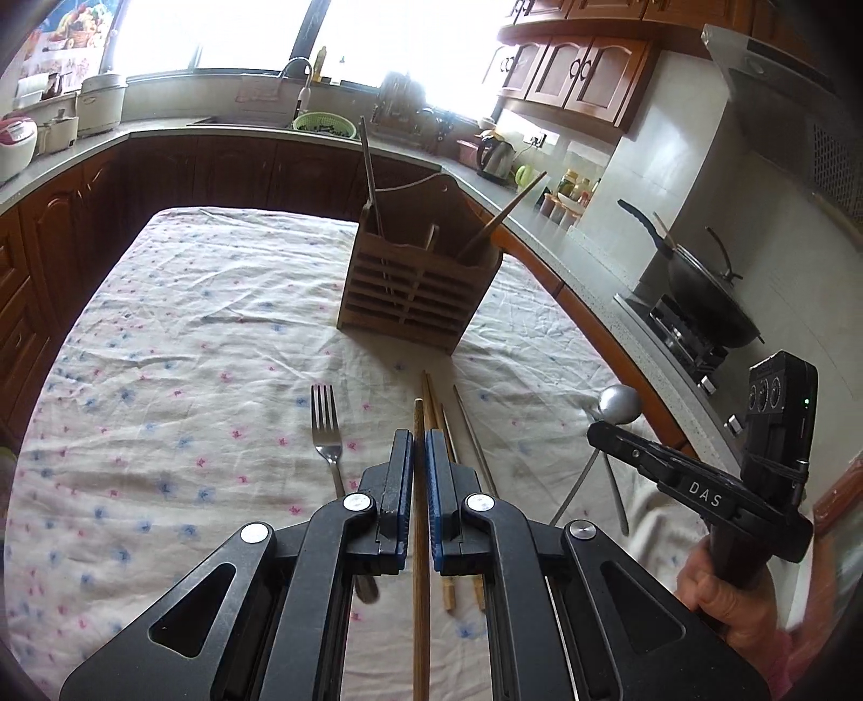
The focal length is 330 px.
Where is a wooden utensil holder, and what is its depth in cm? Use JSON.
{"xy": [403, 290], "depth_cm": 34.3}
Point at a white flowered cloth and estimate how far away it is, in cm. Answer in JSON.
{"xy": [169, 434], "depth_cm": 20.5}
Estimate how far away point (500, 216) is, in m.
0.34
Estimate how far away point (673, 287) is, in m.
0.62
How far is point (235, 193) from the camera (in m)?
1.15
